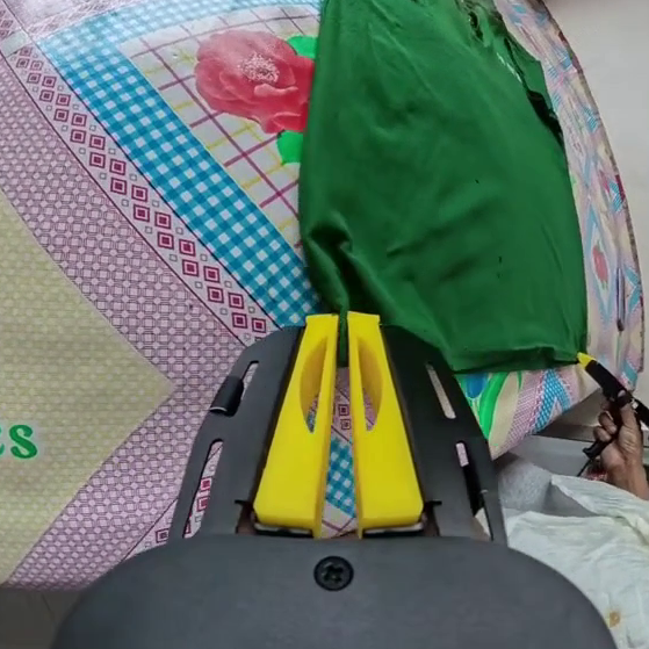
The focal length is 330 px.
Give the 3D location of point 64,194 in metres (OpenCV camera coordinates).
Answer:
(-0.135, -0.066, 0.130)

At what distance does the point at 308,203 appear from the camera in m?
0.198

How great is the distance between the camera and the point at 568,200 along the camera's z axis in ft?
1.545

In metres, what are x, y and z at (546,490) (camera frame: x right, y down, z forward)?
(0.326, 0.249, 0.377)

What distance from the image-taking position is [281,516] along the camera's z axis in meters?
0.063

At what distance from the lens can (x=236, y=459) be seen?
73mm

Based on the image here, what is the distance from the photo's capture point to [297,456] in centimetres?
7.5

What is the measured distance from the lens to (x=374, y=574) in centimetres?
4.5

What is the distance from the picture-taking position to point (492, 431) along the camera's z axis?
0.321m

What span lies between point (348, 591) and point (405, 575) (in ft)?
0.033

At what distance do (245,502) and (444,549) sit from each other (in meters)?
0.042

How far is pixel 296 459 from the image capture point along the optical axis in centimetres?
7.4

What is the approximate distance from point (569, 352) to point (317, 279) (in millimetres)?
472

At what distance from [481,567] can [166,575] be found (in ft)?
0.183

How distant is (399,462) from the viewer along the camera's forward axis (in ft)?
0.237

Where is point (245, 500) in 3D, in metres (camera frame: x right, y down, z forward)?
(-0.018, 0.038, 0.065)

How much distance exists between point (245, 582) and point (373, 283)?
19.4 centimetres
